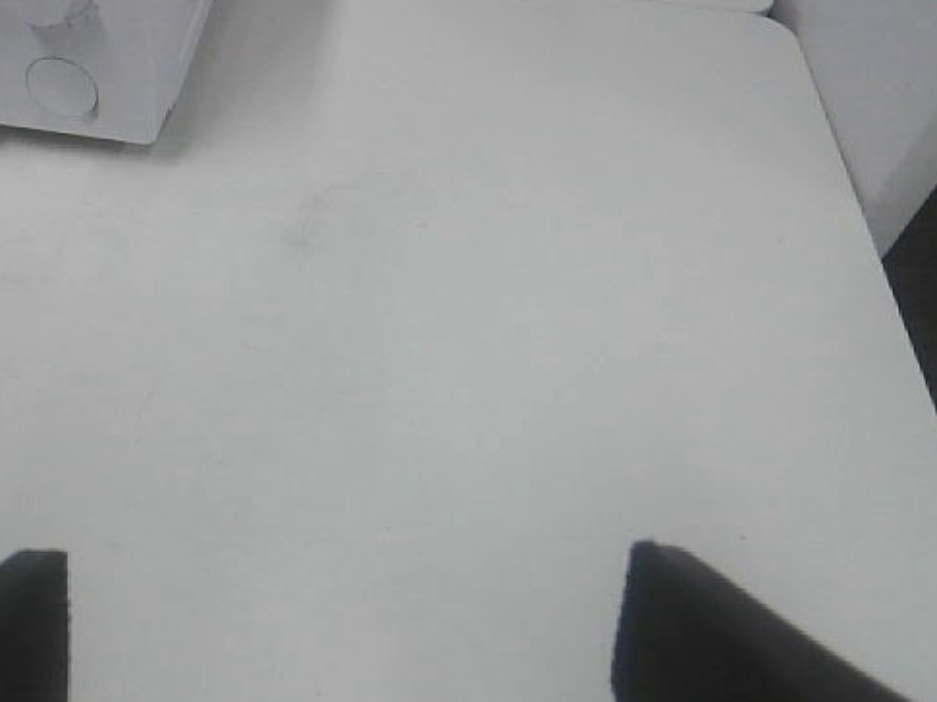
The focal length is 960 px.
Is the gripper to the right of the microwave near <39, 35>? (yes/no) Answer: yes
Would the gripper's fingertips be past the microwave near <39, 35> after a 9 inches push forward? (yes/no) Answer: no
